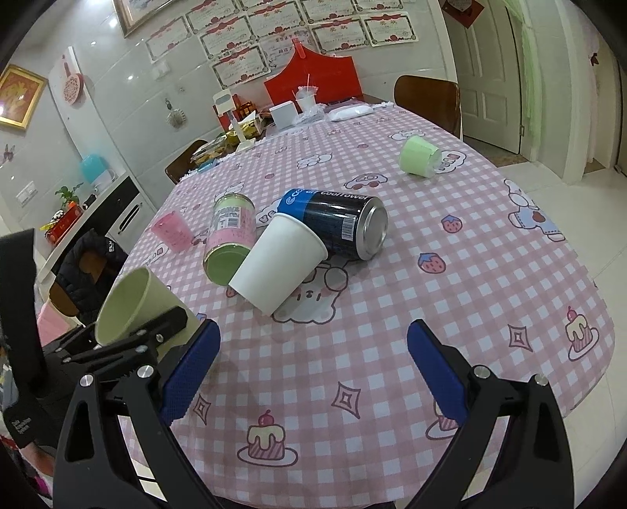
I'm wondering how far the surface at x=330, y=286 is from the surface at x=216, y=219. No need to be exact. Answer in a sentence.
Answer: They're about 169 mm apart.
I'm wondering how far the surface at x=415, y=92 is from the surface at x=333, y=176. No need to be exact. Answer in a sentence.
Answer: They're about 638 mm apart.
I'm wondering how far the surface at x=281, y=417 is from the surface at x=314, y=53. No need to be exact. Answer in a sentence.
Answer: They're about 1158 mm apart.
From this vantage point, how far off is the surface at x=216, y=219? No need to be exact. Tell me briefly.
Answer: Roughly 293 mm from the viewpoint.
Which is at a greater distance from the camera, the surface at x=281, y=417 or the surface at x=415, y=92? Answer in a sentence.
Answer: The surface at x=415, y=92 is farther.
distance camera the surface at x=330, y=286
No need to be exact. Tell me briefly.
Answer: About 249 mm.
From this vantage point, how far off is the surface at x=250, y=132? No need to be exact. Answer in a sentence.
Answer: I'd estimate 826 mm.
